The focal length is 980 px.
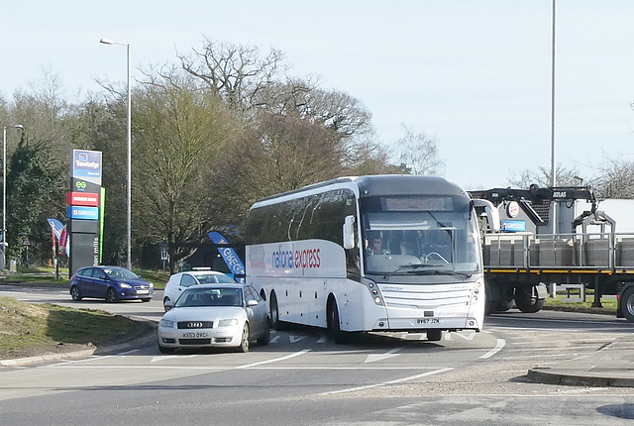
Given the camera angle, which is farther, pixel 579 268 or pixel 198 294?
pixel 579 268

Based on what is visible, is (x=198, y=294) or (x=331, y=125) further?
(x=331, y=125)

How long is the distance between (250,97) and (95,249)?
20.5m

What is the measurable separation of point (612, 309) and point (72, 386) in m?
22.3

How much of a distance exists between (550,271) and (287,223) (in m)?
8.29

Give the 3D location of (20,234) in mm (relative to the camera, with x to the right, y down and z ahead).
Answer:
(-20195, 1450, 66875)

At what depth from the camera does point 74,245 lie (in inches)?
1918

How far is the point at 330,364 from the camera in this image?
16.8m

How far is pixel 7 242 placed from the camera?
69.7 meters

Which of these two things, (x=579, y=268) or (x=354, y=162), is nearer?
(x=579, y=268)

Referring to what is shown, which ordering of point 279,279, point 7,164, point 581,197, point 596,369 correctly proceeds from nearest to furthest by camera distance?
point 596,369, point 279,279, point 581,197, point 7,164

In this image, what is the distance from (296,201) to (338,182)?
3.21 meters

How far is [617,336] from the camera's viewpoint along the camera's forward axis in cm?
2144

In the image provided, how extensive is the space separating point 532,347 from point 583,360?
13.4ft

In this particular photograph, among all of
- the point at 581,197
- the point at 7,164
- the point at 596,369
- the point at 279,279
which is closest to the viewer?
the point at 596,369

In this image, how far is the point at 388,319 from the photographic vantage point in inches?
744

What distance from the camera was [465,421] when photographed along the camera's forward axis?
9.87 m

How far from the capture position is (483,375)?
1435 cm

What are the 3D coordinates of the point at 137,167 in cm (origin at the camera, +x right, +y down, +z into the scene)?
(-1065, -267, 5822)

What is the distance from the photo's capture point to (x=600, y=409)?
10586 millimetres

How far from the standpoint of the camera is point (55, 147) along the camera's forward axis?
230ft

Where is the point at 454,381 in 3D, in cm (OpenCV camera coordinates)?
(189, 233, 1355)

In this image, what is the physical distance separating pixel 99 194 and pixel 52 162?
67.8 feet
